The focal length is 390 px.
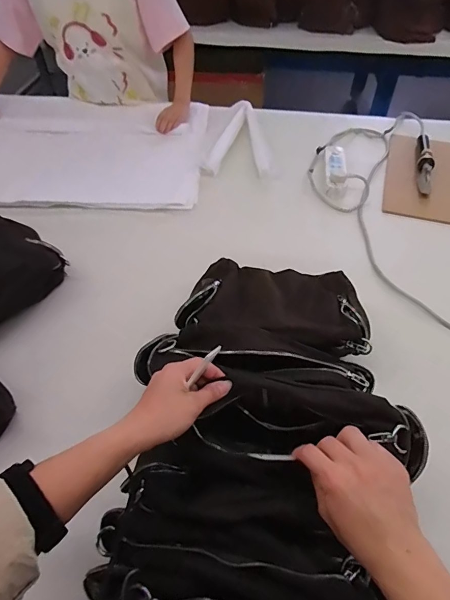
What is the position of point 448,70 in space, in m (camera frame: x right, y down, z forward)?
(1.331, -1.360, 2.304)

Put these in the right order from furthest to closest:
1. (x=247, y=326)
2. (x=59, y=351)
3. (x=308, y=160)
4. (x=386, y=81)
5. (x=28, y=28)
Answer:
(x=386, y=81) → (x=28, y=28) → (x=308, y=160) → (x=59, y=351) → (x=247, y=326)

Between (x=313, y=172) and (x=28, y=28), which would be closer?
(x=313, y=172)

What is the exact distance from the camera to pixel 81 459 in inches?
13.47

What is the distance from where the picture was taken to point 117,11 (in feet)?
3.53

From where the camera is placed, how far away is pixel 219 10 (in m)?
2.05

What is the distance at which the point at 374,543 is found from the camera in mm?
292

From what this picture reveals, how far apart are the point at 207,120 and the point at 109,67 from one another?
32.6cm

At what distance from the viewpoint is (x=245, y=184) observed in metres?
0.99

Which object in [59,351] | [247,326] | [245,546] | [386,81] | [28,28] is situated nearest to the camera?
[245,546]

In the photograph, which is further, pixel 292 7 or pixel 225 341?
pixel 292 7

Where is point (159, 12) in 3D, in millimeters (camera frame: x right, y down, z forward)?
(-189, -836, 1156)

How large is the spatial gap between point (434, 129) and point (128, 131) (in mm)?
974

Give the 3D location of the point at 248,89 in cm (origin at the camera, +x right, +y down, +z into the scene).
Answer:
(13.2, -115.7, 216.7)

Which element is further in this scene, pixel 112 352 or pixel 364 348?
pixel 112 352

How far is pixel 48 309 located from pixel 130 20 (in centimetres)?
89.6

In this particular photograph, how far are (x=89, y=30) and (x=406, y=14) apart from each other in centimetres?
174.0

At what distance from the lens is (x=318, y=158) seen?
105.0cm

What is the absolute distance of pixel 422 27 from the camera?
2.04 metres

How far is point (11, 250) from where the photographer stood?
27.63 inches

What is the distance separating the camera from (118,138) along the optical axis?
3.623ft

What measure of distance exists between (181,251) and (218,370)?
0.41 m

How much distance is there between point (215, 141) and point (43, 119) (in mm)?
510
